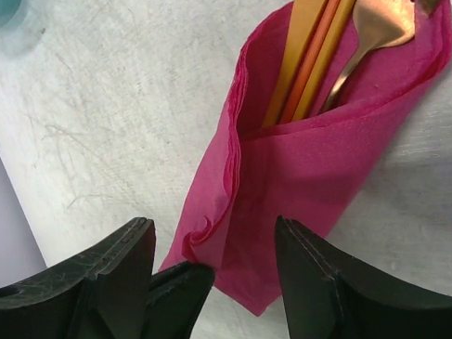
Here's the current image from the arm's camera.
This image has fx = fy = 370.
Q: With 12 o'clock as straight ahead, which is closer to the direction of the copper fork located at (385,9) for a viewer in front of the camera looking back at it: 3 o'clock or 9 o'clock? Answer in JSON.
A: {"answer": "9 o'clock"}
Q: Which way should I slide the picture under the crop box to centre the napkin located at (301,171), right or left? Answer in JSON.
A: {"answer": "left"}
